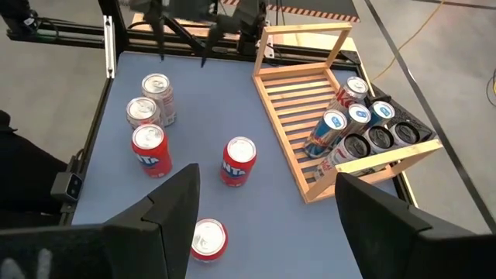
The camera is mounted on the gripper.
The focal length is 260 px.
Q1. If the arm reached for the image centre instead of the silver can located at x=156, y=84, which way would it be off from the silver can located at x=156, y=84, left or right?
A1. right

Q2. Using top-left origin pixel coordinates, which of the shiny metal can located at x=209, y=244 or the silver can located at x=156, y=84 has the maximum vertical coordinate?
A2. the shiny metal can

